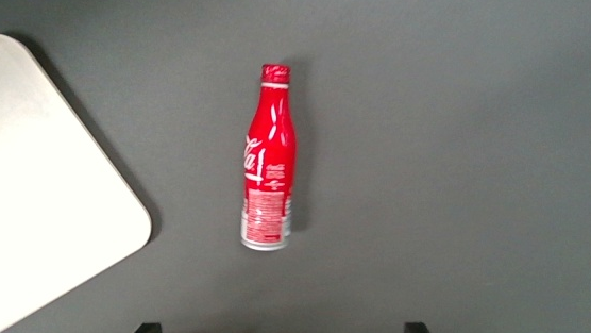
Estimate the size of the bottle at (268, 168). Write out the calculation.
True size ≈ 18.6 cm
Endpoints: (261, 250), (278, 64)
Size in pixels = sqrt((278 - 261)^2 + (250 - 64)^2) = 187 px
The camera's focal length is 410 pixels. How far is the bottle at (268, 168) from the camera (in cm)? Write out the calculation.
Depth = focal length * true size / size in pixels = 410 * 18.6 / 187 = 40.8 cm
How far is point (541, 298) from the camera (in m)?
0.49
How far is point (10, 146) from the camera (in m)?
0.45
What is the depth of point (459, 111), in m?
0.43
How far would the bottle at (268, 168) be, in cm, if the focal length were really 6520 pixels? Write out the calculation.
Depth = focal length * true size / size in pixels = 6520 * 18.6 / 187 = 648.5 cm
